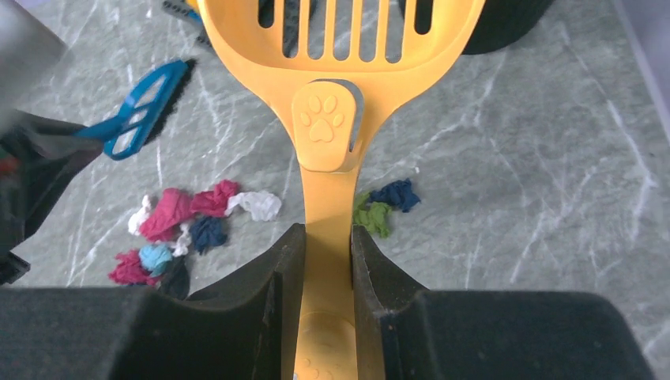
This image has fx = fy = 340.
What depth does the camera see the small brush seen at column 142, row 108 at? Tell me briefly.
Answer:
Maybe 26.8 cm.
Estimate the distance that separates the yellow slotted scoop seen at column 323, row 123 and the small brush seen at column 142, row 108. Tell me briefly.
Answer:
About 22.2 cm, straight-line.
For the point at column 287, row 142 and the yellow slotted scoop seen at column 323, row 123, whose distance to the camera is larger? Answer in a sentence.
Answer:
The point at column 287, row 142 is farther.
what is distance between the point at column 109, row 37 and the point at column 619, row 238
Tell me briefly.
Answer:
roughly 73.6 cm
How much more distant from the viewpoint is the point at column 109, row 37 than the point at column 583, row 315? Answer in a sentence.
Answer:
I'd say 50.2 cm.
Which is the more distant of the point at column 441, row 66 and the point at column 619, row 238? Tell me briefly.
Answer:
the point at column 619, row 238
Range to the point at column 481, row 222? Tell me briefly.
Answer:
37.8 cm.
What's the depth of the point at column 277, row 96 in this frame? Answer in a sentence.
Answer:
I'd estimate 12.0 cm.
